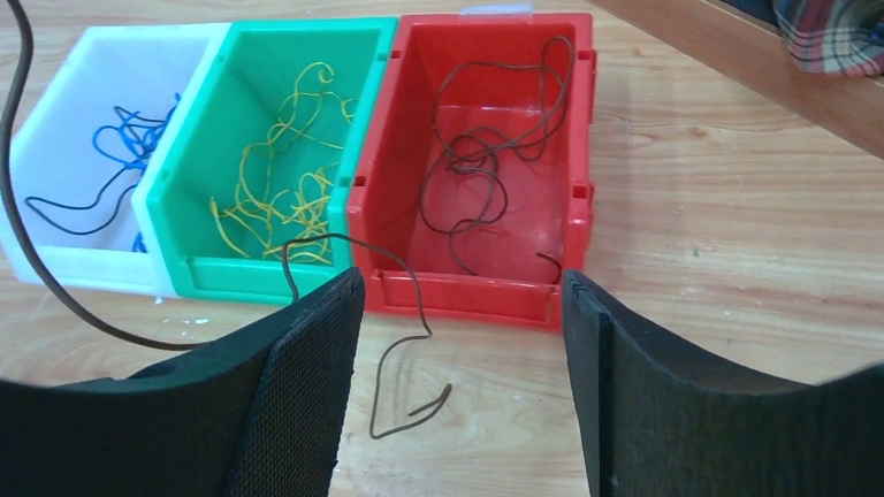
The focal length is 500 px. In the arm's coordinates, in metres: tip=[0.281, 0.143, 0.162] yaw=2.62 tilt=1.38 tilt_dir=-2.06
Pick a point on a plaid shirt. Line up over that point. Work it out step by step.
Plaid shirt: pixel (873, 1)
Spot straight below the gripper: (514, 382)
Gap right in the picture ~ 0.195 m
Gap up in the picture ~ 0.160 m
Picture right, in the arm's axes = (cos(yaw), sin(yaw)) = (cos(2.62), sin(2.62)) = (-0.867, 0.498)
Picture up, in the arm's axes = (-sin(yaw), cos(yaw)) = (-0.498, -0.867)
Move = gap right * picture right + gap up * picture up = 0.195 * (-0.867, 0.498) + 0.160 * (-0.498, -0.867) = (-0.249, -0.042) m
Target = tip + move = (0.281, 0.143) + (-0.249, -0.042) = (0.032, 0.101) m
Distance to move = sqrt((-0.249)**2 + (-0.042)**2) = 0.253 m
Already lined up (within 0.02 m)? 0.253 >= 0.02, so no
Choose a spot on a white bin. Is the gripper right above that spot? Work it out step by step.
White bin: pixel (134, 65)
Spot straight below the gripper: (514, 382)
Gap right in the picture ~ -0.275 m
Gap up in the picture ~ 0.223 m
Picture right, in the arm's axes = (cos(yaw), sin(yaw)) = (cos(2.62), sin(2.62)) = (-0.867, 0.498)
Picture up, in the arm's axes = (-sin(yaw), cos(yaw)) = (-0.498, -0.867)
Move = gap right * picture right + gap up * picture up = -0.275 * (-0.867, 0.498) + 0.223 * (-0.498, -0.867) = (0.127, -0.330) m
Target = tip + move = (0.281, 0.143) + (0.127, -0.330) = (0.408, -0.187) m
Distance to move = sqrt(0.127**2 + (-0.330)**2) = 0.354 m
Lined up (within 0.02 m)? 0.354 >= 0.02, so no
